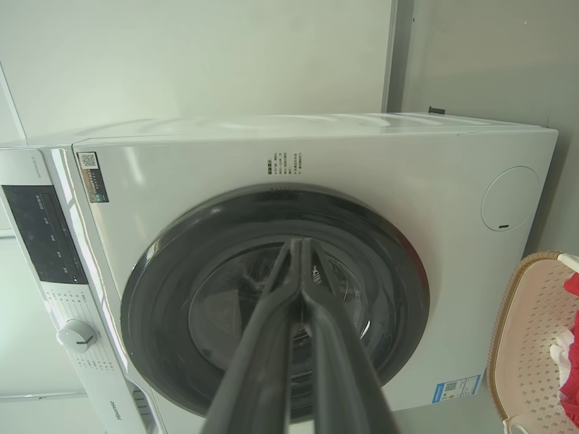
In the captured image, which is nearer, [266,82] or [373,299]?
[373,299]

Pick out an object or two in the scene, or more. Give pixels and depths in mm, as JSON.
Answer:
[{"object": "laundry basket", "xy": [532, 326], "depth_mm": 401}]

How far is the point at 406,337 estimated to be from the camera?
19.53 inches

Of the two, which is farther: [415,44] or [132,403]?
[415,44]

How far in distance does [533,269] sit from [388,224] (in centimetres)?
19.9

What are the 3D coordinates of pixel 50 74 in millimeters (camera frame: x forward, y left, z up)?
(944, 711, 424)

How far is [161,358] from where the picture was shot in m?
0.49

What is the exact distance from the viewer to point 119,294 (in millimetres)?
485

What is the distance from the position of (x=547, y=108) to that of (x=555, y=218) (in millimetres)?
190

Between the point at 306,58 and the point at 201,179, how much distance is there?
2.300 ft

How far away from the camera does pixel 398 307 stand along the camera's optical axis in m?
0.48

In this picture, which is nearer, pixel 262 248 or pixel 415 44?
pixel 262 248

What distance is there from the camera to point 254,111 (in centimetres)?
100.0

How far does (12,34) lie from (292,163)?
40.76 inches

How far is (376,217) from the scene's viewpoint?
428 mm

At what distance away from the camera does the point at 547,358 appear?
411 mm

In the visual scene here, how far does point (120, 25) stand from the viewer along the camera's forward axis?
2.968ft

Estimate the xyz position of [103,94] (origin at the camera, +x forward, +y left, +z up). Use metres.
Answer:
(0.971, 0.568, 0.373)
